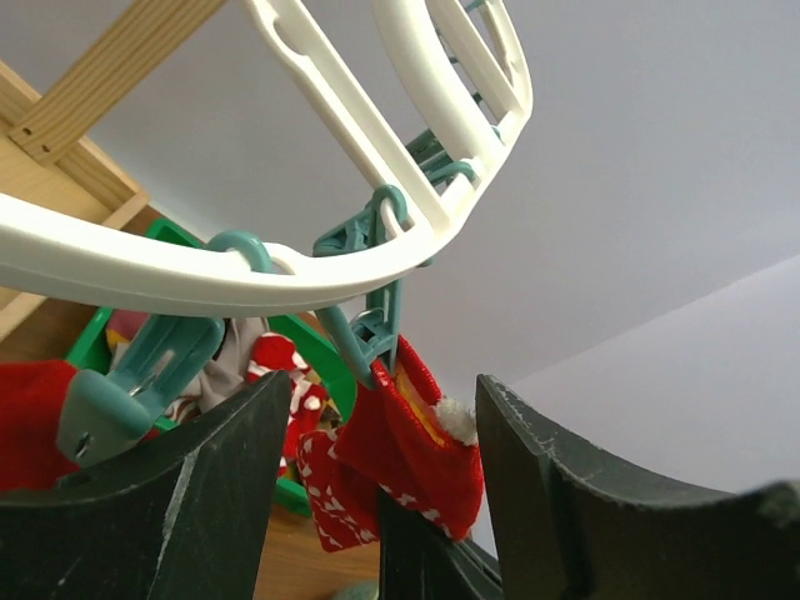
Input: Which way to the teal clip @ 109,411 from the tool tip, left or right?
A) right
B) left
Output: B
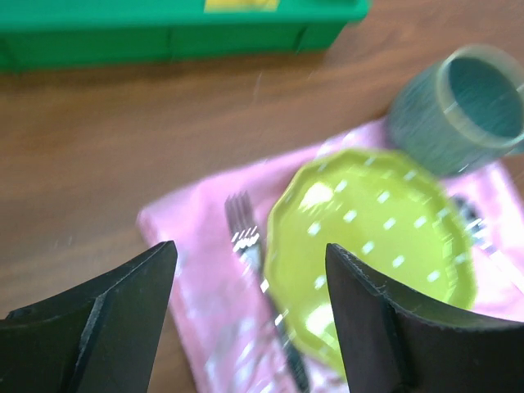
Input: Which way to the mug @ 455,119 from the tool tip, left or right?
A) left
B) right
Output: B
